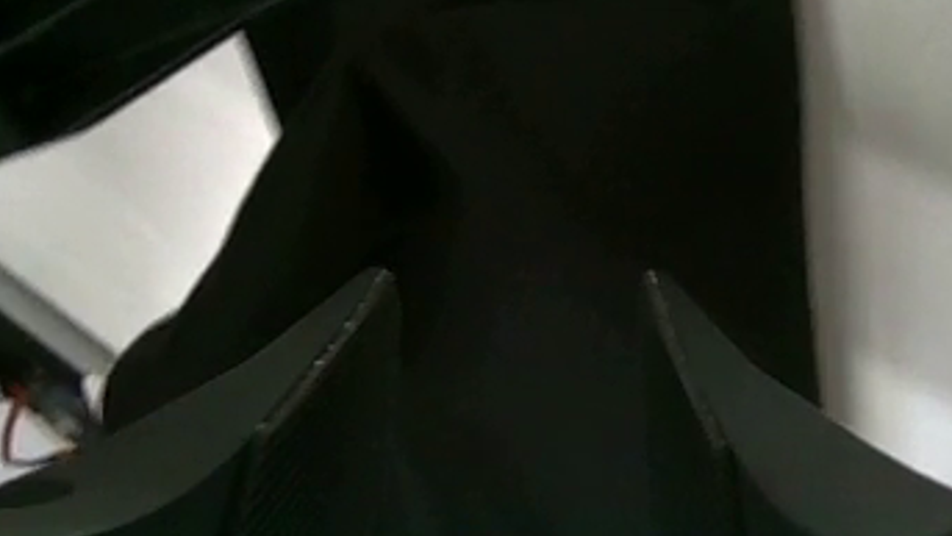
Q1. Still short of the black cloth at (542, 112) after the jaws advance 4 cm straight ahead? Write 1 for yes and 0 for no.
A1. 1

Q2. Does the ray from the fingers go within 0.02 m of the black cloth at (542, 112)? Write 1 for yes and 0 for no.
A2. 0

